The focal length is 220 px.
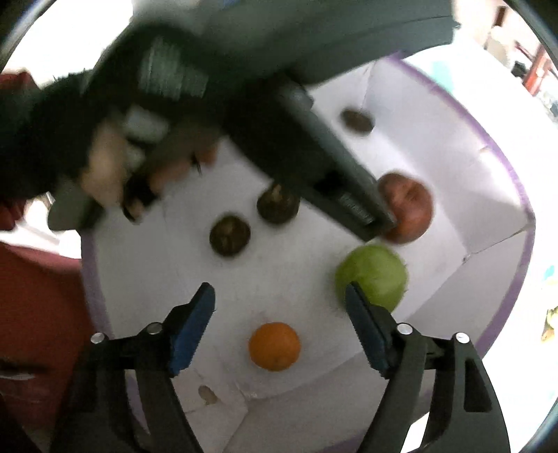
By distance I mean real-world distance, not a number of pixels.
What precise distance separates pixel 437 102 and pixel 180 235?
1.009 ft

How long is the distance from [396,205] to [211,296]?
0.153m

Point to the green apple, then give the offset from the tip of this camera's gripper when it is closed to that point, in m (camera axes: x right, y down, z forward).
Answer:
[374,273], offset (0.066, -0.007, 0.012)

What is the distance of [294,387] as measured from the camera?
0.162 metres

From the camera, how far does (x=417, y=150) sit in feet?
0.652

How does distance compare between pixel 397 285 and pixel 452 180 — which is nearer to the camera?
pixel 397 285

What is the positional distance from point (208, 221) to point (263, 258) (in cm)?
7.4

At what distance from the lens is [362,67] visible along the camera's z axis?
173mm

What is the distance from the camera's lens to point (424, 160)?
197 millimetres

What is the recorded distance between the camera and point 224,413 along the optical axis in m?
0.139

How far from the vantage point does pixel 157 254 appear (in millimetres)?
201

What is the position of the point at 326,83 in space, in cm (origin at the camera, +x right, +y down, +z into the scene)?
(5.0, -16.2, 18.8)

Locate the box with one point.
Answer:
(506,164)

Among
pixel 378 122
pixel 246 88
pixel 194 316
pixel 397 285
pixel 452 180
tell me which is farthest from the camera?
pixel 378 122

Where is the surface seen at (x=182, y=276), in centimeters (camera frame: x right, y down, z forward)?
(-10.2, 4.5, 20.4)

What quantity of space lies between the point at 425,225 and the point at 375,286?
0.077 m

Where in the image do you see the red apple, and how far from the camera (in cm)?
(412, 205), 15.5 cm

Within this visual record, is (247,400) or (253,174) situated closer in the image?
(247,400)

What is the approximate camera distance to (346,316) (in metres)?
0.182

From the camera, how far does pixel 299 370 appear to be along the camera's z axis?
168mm
